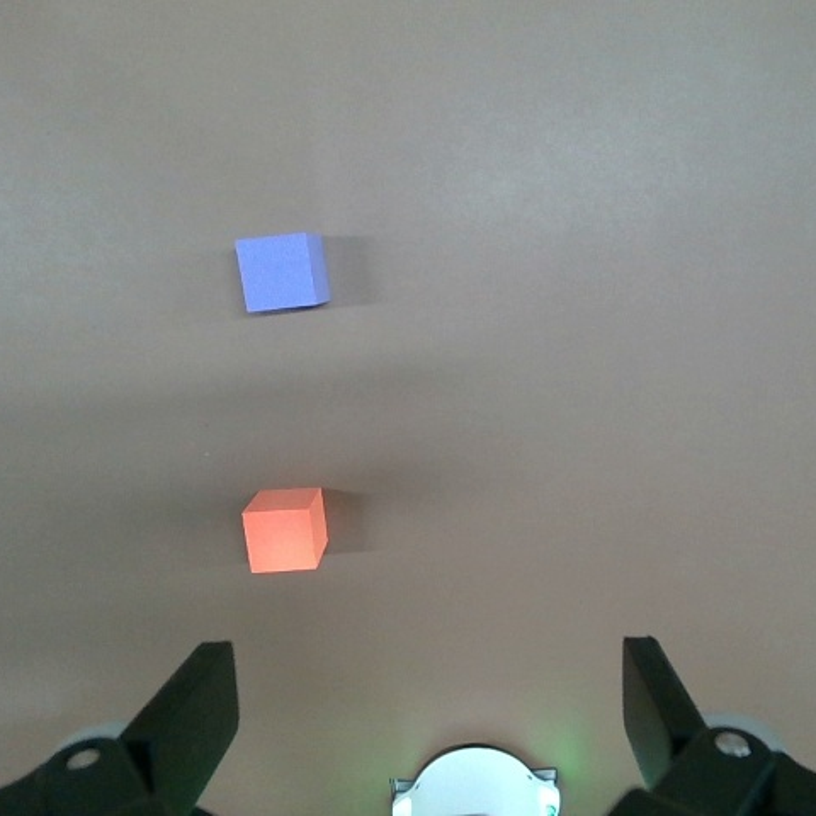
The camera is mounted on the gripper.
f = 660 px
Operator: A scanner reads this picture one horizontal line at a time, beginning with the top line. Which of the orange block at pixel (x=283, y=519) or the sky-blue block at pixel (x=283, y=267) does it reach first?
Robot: The sky-blue block
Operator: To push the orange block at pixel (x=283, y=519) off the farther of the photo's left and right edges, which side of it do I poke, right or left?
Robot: Left
